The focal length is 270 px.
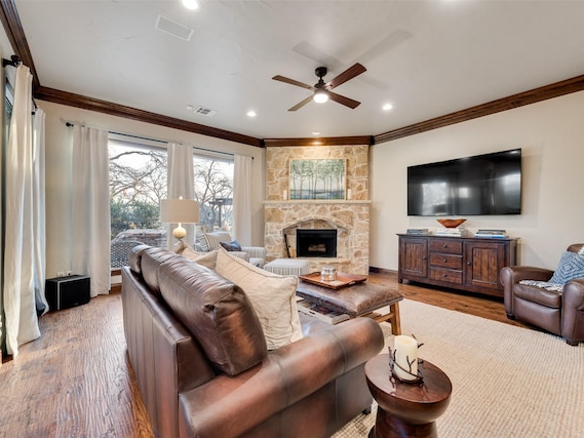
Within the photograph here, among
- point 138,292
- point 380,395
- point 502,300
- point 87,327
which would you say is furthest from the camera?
point 502,300

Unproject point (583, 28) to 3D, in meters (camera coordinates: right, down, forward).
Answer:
(2.62, -1.71, 2.32)

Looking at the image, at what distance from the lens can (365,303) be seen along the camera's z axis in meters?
2.20

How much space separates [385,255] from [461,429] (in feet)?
13.6

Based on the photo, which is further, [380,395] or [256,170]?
[256,170]

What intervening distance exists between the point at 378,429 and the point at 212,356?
2.60ft

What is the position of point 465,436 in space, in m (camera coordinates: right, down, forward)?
(0.92, 1.15, 1.39)

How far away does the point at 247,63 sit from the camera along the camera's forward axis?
9.53 feet

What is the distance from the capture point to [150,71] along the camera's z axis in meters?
3.10

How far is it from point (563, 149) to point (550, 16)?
6.43 feet

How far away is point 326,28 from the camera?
7.69ft

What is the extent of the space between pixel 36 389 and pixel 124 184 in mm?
3154

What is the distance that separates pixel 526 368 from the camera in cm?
199

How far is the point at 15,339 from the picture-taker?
2285 millimetres

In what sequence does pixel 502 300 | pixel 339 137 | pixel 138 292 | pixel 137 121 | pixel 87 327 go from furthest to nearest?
pixel 339 137 → pixel 137 121 → pixel 502 300 → pixel 87 327 → pixel 138 292

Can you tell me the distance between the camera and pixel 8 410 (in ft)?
5.45

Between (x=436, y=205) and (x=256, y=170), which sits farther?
(x=256, y=170)

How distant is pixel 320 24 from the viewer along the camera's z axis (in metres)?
2.29

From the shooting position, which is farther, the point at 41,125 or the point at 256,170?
the point at 256,170

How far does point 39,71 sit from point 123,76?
92cm

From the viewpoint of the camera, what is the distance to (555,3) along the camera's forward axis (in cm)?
205

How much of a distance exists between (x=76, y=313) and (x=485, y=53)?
5372 mm

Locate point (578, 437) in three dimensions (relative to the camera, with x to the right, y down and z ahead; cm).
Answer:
(150, 114, 136)
